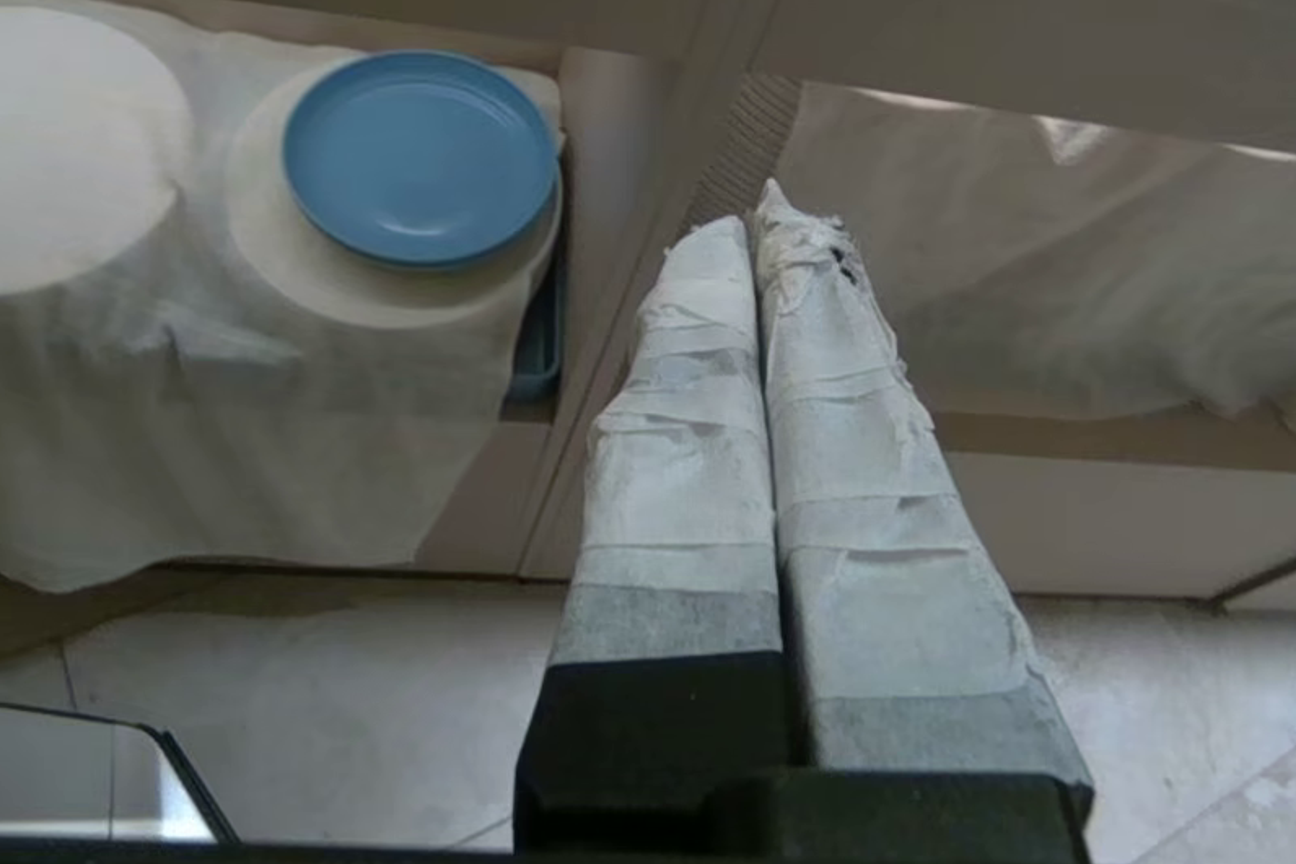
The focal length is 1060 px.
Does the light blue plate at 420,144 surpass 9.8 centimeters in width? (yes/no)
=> Yes.
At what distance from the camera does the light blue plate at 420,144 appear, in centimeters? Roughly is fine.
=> 79
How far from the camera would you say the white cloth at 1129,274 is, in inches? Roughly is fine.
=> 32
